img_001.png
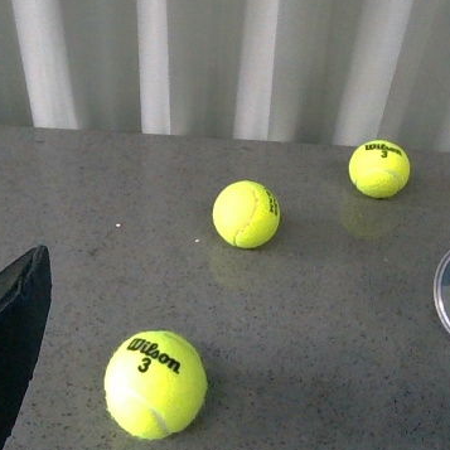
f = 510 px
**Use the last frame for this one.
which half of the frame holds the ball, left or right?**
left

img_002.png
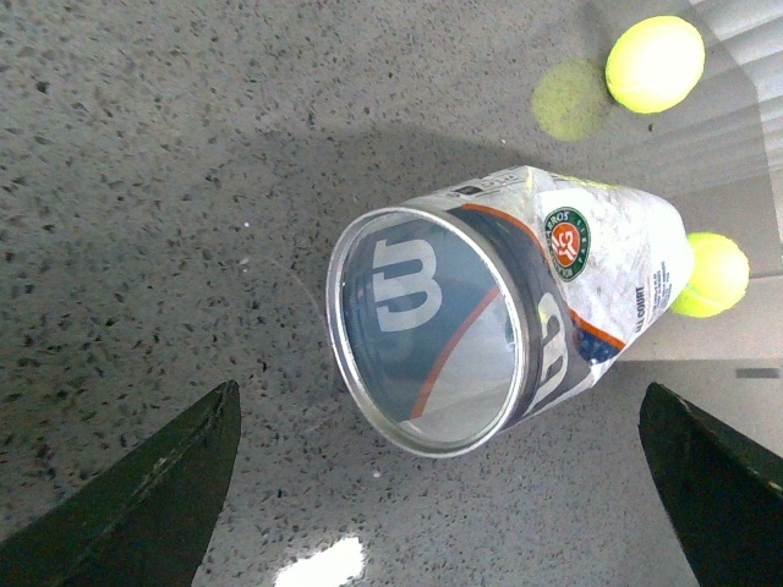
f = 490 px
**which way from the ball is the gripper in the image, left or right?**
left

